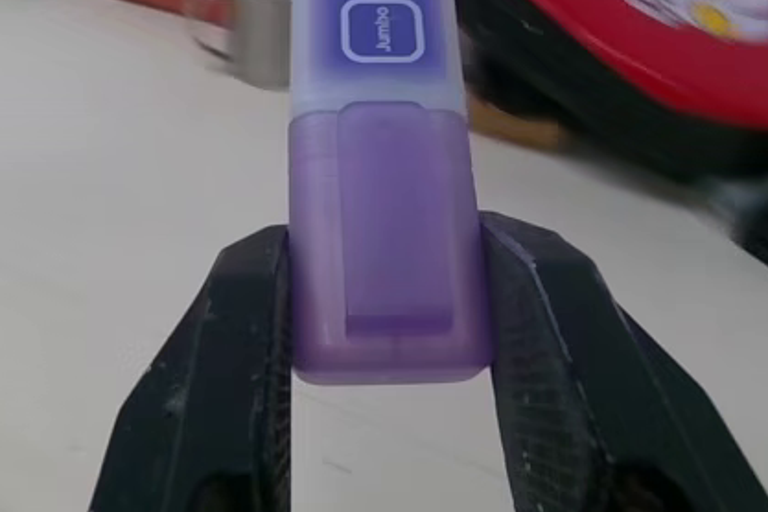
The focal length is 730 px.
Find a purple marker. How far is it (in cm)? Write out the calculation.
Pixel: (378, 78)
Edges: (292, 79), (461, 72)
Apparent span = sqrt((461 - 292)^2 + (79 - 72)^2) = 169 px
Actual span: about 2.5 cm
Depth = focal length * actual span / apparent span = 730 * 2.5 / 169 = 10.8 cm
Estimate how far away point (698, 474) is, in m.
0.058
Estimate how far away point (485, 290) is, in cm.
9.3
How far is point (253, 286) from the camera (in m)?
0.077
